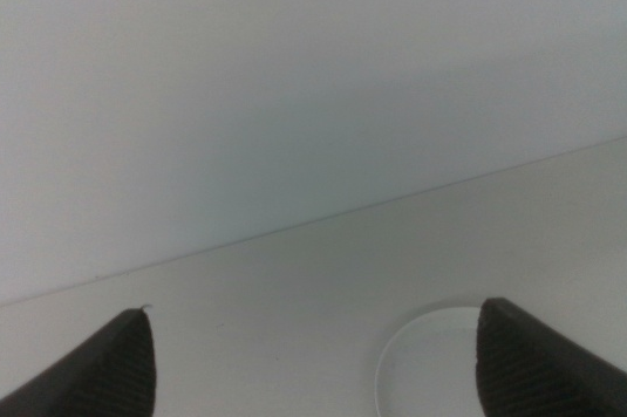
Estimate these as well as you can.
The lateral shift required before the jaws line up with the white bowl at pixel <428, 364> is 11.8 centimetres right.
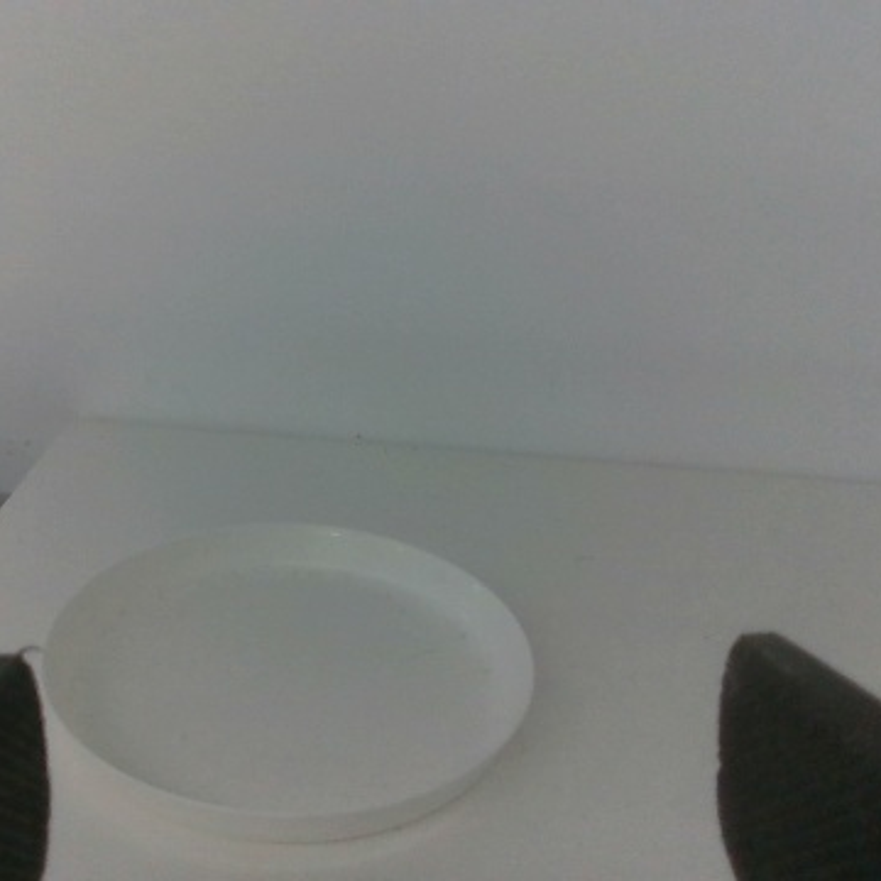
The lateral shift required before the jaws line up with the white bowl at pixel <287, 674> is 2.8 centimetres left.
